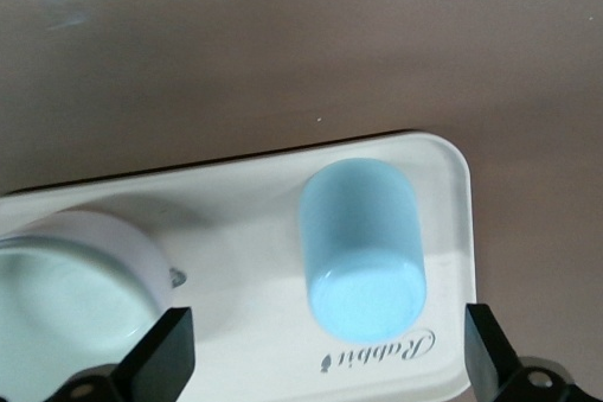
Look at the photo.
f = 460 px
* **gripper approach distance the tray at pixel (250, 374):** 16 cm.
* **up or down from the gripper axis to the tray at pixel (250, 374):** Down.
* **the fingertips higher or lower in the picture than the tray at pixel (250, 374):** Higher.
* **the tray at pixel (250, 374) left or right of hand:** Left.
